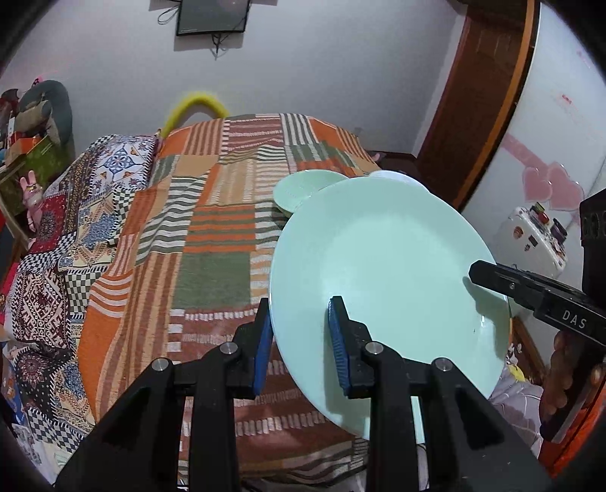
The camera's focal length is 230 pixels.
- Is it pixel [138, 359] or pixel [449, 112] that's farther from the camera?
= pixel [449, 112]
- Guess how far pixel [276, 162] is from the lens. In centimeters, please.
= 55.9
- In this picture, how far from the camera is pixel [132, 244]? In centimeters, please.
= 38.2
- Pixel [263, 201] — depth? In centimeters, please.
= 42.9
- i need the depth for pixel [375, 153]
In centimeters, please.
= 158.3
